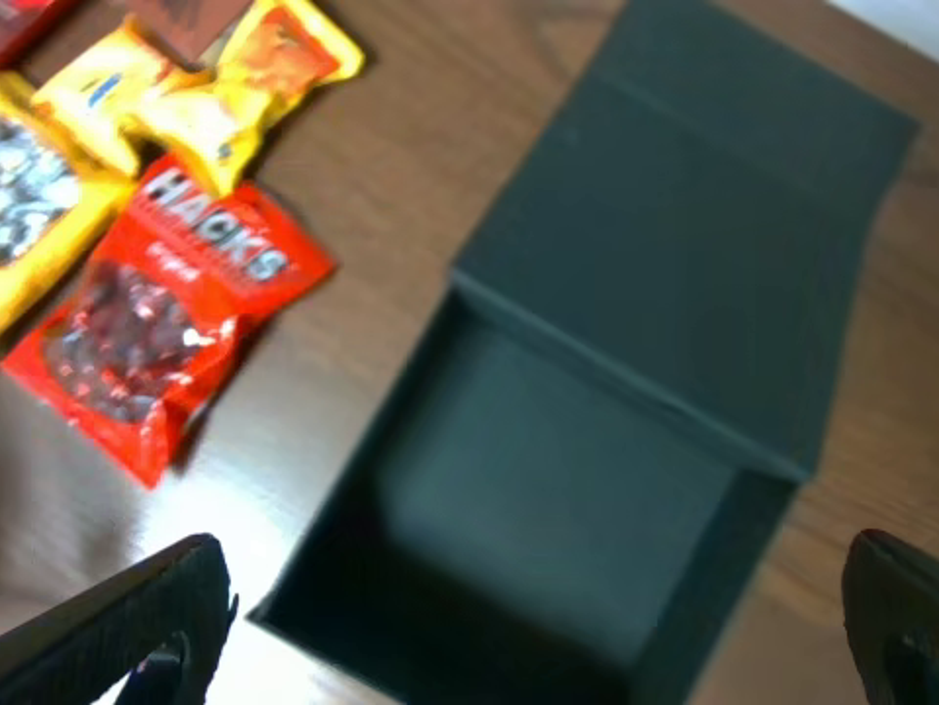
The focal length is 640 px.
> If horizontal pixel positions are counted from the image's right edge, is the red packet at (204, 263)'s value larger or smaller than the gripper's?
larger
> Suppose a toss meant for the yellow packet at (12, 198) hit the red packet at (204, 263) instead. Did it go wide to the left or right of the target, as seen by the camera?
right
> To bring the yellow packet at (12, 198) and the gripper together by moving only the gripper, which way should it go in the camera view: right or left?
left
